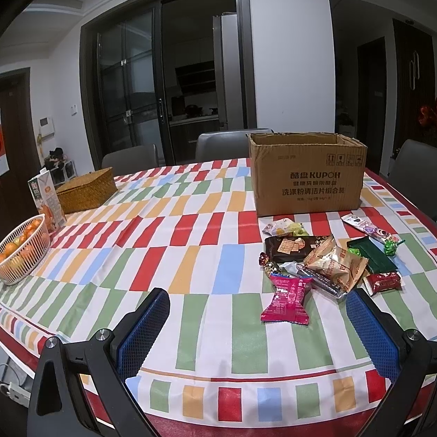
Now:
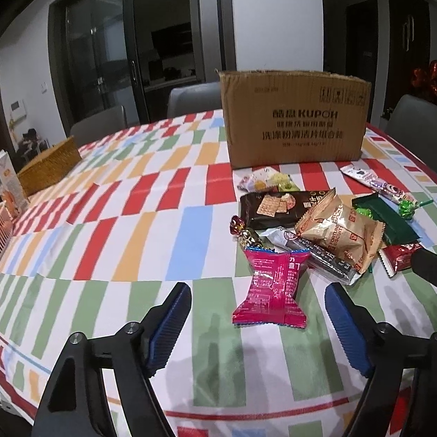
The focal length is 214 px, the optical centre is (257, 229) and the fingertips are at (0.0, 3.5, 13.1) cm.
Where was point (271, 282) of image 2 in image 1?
[286, 294]
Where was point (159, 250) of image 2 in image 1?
[205, 274]
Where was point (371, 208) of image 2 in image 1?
[361, 248]
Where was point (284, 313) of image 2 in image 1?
[294, 314]
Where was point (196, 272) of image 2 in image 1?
[234, 289]
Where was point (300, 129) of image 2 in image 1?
[311, 187]
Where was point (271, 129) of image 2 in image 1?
[289, 187]
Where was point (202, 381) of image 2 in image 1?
[238, 357]
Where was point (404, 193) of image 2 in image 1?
[390, 235]
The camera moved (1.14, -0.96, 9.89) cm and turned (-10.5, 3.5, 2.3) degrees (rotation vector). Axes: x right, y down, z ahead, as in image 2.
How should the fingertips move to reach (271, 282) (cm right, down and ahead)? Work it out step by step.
In image 1: (286, 294)
Lens distortion: small
Corrected for the turn = (286, 294) rotated by (10.5, -3.5, -2.3) degrees = (274, 252)
Parallax in y = 252 - 282 = -30 px
Pixels from centre = 252 - 229 = 23 px
Depth = (focal length · move down - pixels from centre · move ahead) / parallax = (214 · (-0.96) - 23 · 9.89) / (-30) = (-205.44 - 227.47) / (-30) = -432.91 / (-30) = 14.4 cm
Right of the camera = (x - centre x) · depth / focal length = (271 - 257) · 14.4 / 214 = 0.9 cm
Down from the camera = (y - centre y) · depth / focal length = (282 - 229) · 14.4 / 214 = 3.6 cm
From the fingertips = (right, down, depth) - fingertips = (0.9, 3.6, 14.4) - (0.0, 3.5, 13.1) = (0.9, 0.1, 1.3) cm
If I closed now, would that point be between the fingertips? maybe
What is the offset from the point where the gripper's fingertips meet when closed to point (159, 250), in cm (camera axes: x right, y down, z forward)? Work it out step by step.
In image 1: (205, 274)
Lens distortion: too large to triangulate
Depth ≈ 21.8 cm
Right of the camera ≈ -10.8 cm
Down from the camera ≈ 2.4 cm
From the fingertips = (right, down, depth) - fingertips = (-10.8, 2.4, 21.8) - (0.0, 3.5, 13.1) = (-10.8, -1.1, 8.7) cm
If I closed now, would that point be between the fingertips? no
